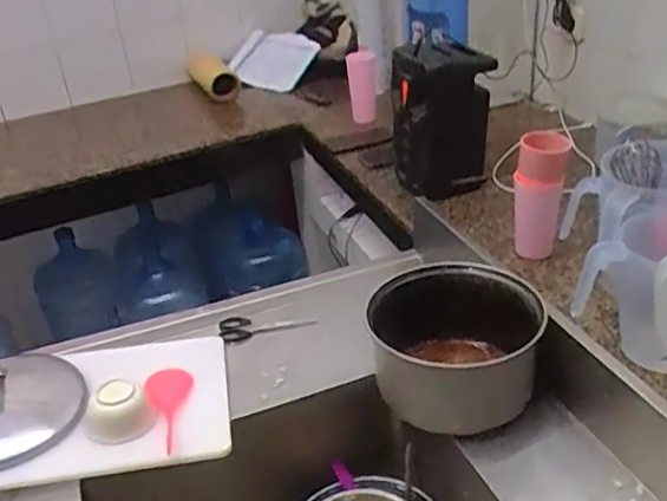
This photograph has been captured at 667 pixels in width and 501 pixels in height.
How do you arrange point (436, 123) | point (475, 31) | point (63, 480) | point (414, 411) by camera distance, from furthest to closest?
point (475, 31), point (436, 123), point (414, 411), point (63, 480)

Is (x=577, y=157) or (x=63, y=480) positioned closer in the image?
(x=63, y=480)

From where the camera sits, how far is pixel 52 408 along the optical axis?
96.5 centimetres

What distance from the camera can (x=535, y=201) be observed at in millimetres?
1155

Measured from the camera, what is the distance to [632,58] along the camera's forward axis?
1.550 meters

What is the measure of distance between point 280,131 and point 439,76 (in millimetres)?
796

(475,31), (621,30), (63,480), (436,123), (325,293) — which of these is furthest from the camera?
(475,31)

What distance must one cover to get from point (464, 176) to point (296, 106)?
31.54 inches

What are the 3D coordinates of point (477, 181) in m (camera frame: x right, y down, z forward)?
(0.309, -0.148, 1.454)

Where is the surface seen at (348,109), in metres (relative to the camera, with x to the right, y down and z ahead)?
(0.044, -0.400, 1.926)

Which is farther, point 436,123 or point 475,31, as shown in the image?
point 475,31

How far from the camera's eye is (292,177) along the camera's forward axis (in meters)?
2.089

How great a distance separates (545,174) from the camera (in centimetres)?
113.6

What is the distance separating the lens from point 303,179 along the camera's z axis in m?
2.050

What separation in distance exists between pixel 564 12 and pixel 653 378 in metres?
1.094

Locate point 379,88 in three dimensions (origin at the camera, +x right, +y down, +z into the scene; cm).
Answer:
(13.3, -46.9, 195.9)

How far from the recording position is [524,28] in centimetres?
169.5

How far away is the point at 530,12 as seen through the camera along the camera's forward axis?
5.452ft

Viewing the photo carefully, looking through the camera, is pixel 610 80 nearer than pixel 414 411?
No

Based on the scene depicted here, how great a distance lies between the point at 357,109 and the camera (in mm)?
1954

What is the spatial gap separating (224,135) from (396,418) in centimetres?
110.3

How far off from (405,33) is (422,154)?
69.4 centimetres

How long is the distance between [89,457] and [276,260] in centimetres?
139.0
